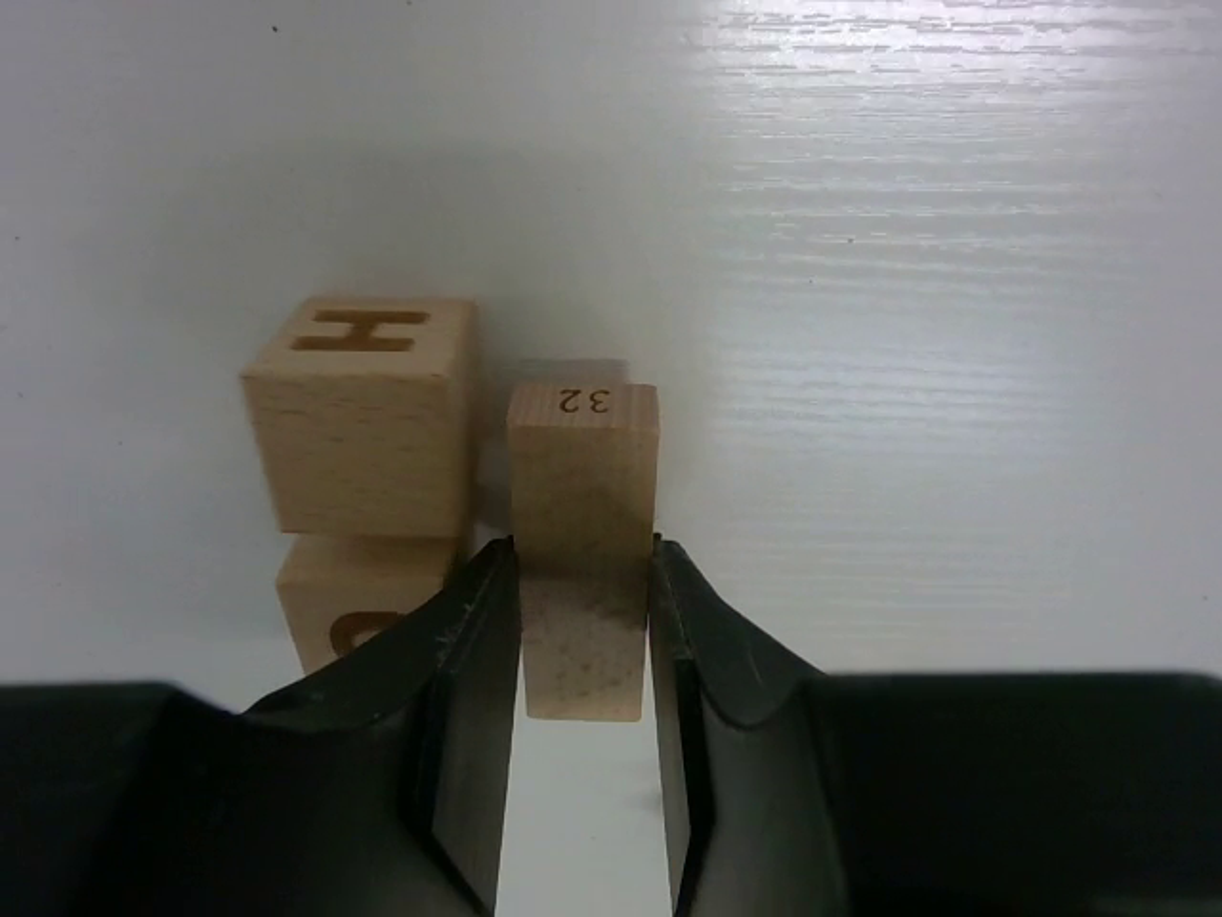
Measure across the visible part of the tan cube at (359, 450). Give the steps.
Actual size ≈ 3.9 cm
Endpoints: (359, 300), (359, 533)
Apparent size = 533 − 300 = 233 px
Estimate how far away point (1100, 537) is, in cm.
16.2
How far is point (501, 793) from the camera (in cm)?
11.3
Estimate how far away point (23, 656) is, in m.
0.18
